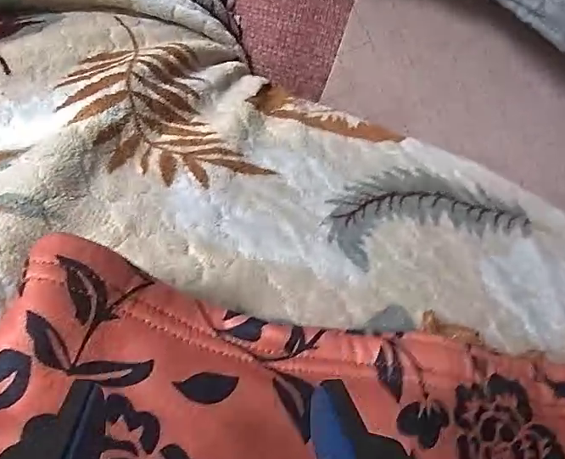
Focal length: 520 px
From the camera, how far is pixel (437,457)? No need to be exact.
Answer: Approximately 20 cm
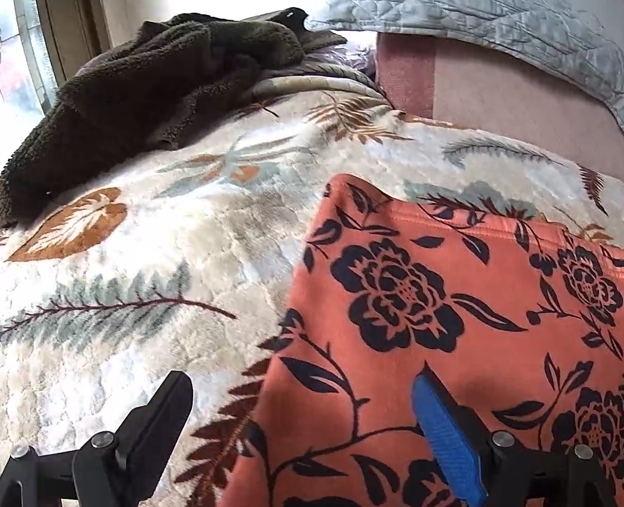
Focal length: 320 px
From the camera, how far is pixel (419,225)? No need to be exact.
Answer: Approximately 22 cm
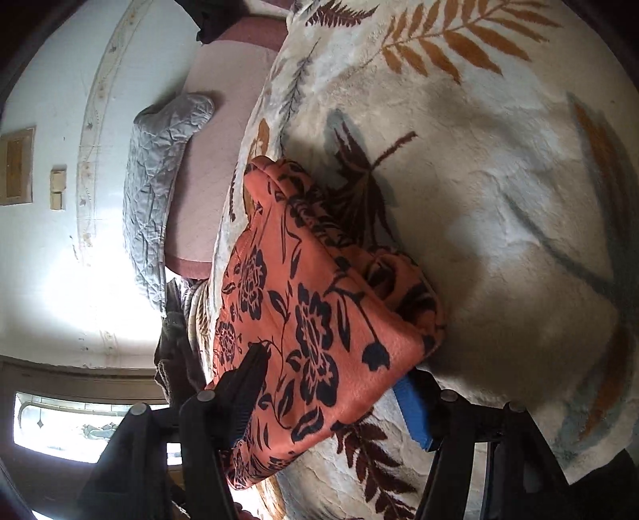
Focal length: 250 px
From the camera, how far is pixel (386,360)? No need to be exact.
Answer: Approximately 9 cm
